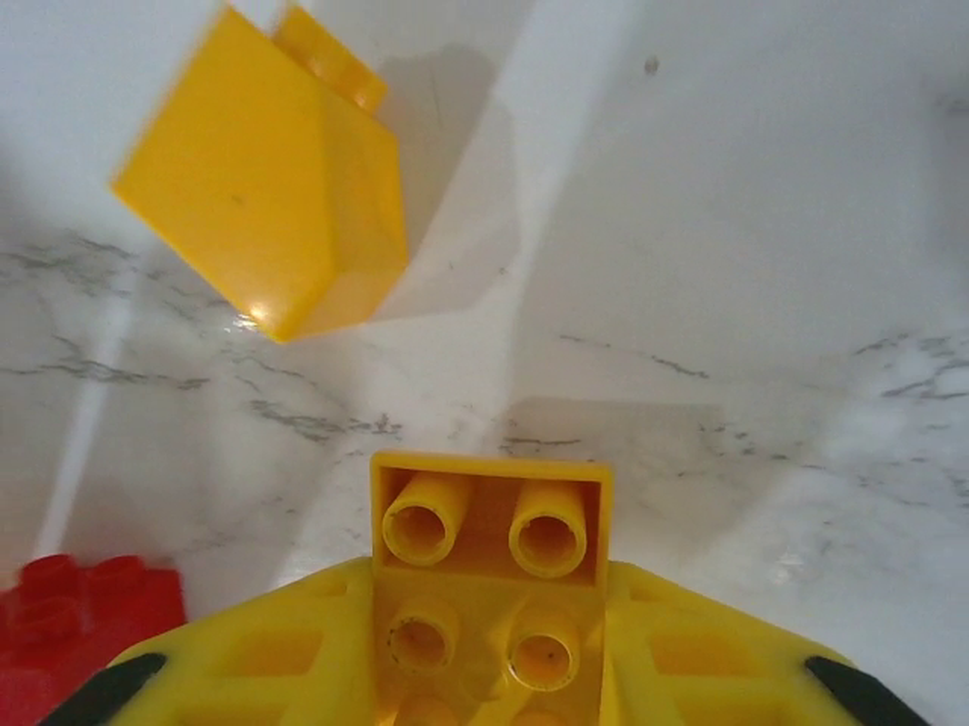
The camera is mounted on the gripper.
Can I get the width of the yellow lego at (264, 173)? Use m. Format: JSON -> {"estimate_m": 0.040}
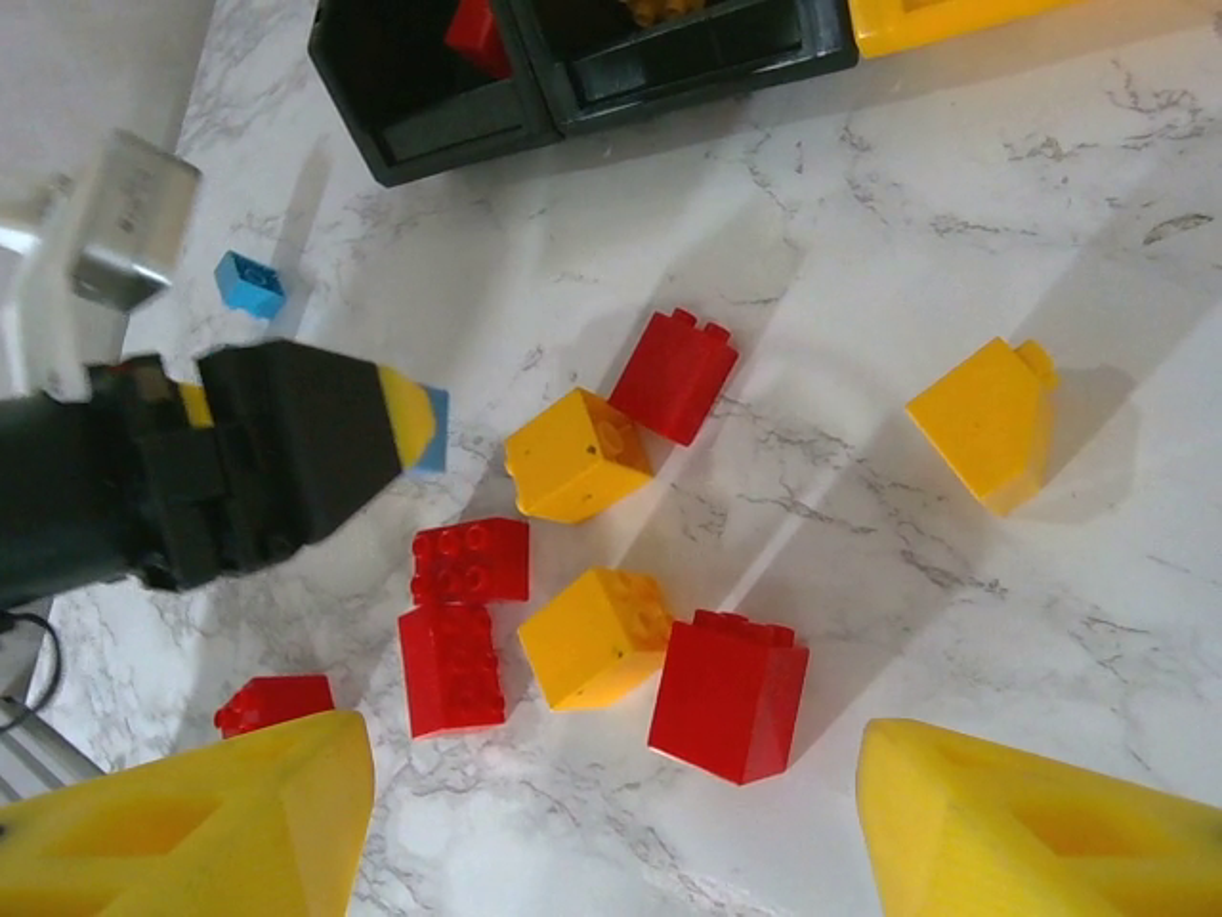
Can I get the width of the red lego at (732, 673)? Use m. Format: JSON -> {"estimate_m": 0.041}
